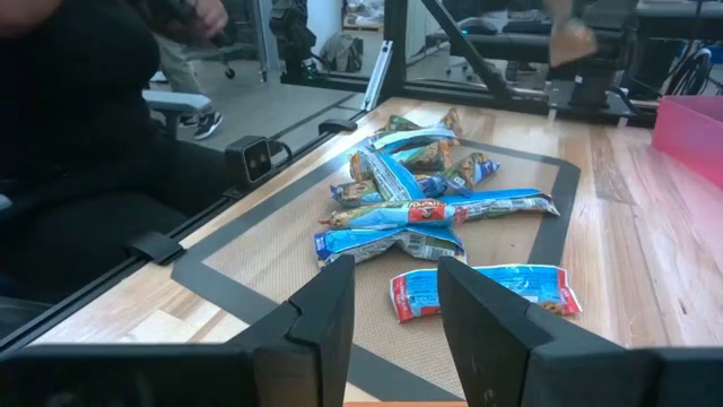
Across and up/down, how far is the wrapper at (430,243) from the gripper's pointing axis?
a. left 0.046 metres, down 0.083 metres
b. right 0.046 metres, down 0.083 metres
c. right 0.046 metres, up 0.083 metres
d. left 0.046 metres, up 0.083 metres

b. right 0.046 metres, down 0.083 metres

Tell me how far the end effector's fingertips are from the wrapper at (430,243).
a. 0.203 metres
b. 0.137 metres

a. 0.203 metres

